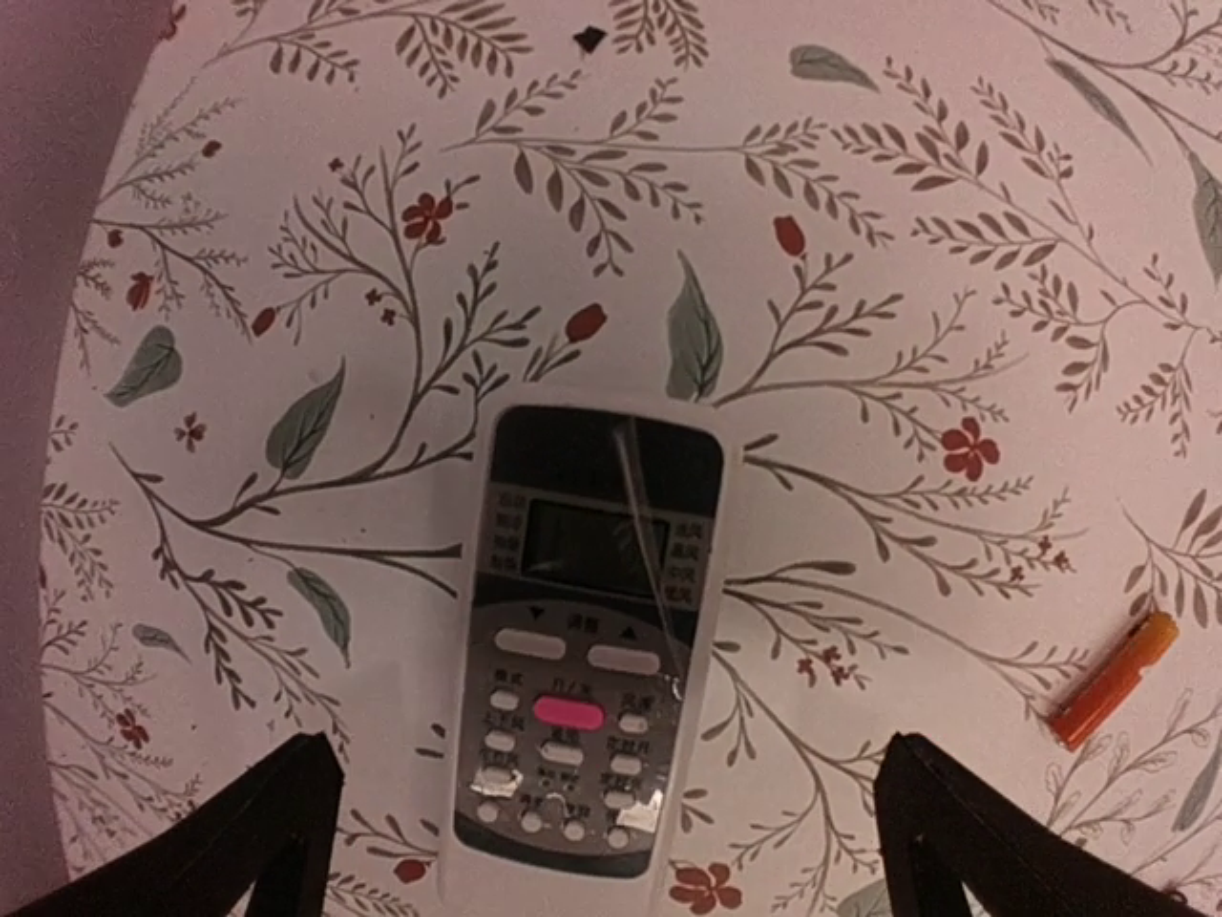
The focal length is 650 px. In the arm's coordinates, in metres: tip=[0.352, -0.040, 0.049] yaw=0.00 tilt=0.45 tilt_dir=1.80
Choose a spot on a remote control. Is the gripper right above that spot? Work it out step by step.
Remote control: at (596, 577)
Where the gripper would land: (624, 710)
Offset right in the picture ≈ -0.006 m
Offset up in the picture ≈ 0.028 m
Picture right, in the arm's axes = (cos(yaw), sin(yaw)) = (cos(0.00), sin(0.00)) = (1.000, 0.000)
Picture up, in the arm's axes = (-sin(yaw), cos(yaw)) = (0.000, 1.000)
Move = offset right · picture right + offset up · picture up = -0.006 · (1.000, 0.000) + 0.028 · (0.000, 1.000) = (-0.006, 0.028) m
New position = tip + move = (0.352, -0.040) + (-0.006, 0.028) = (0.346, -0.012) m
Length of the move = √((-0.006)² + 0.028²) = 0.029 m
Lined up (within 0.02 m)? 0.029 ≥ 0.02, so no
